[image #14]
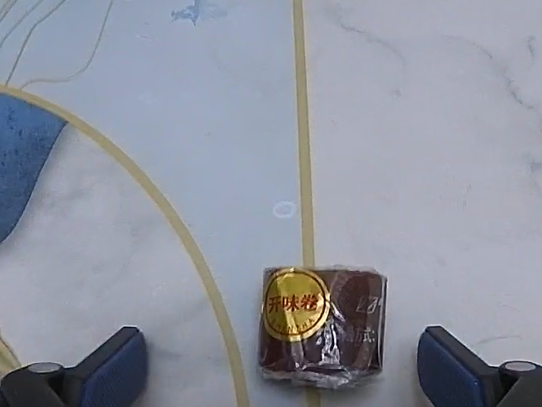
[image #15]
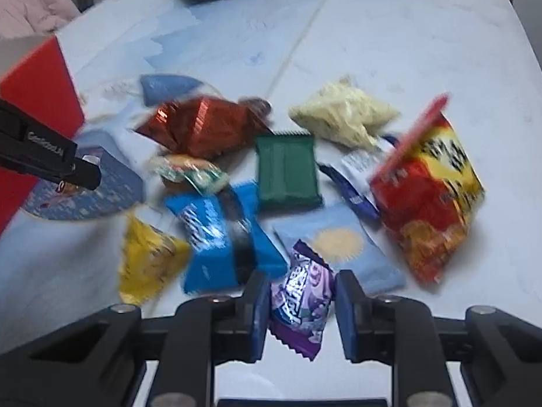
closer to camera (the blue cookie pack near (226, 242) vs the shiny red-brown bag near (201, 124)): The blue cookie pack
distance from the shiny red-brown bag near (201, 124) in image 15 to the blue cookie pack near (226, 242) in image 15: 11cm
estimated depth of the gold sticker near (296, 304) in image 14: 15cm
